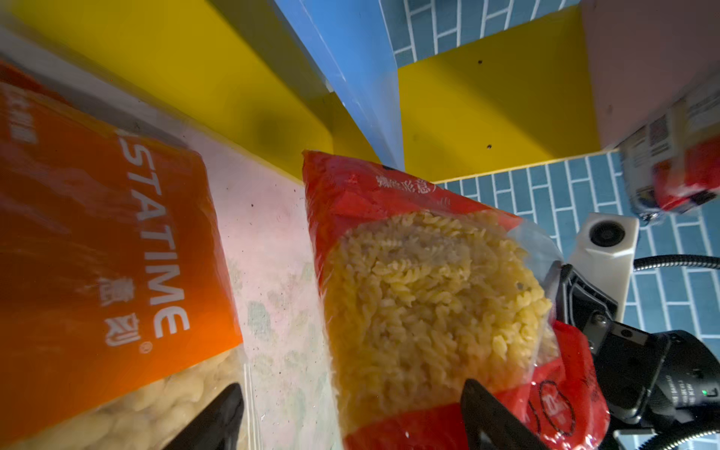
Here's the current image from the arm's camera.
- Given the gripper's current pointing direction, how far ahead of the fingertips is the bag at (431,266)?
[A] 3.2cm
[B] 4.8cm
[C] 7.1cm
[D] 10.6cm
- [B]
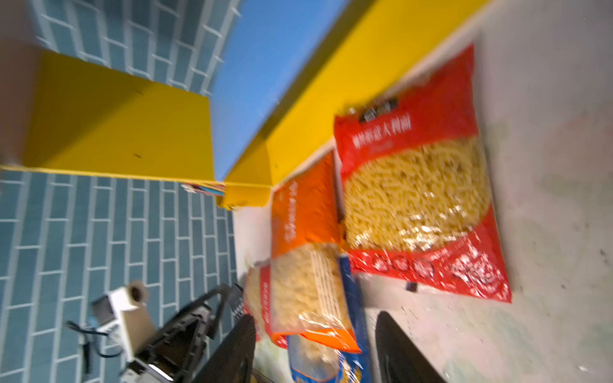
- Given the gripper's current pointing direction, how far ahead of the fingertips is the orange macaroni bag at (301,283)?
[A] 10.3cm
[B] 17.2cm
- [B]
